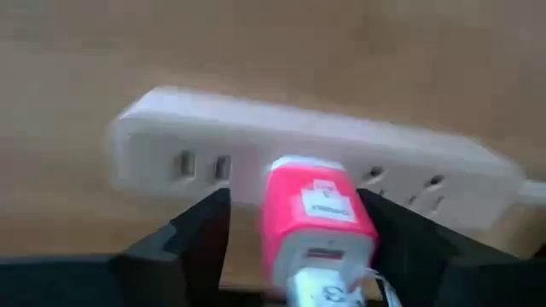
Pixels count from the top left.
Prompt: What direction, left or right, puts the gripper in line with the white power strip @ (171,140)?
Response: left

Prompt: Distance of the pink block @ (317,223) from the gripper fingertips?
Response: 4 cm

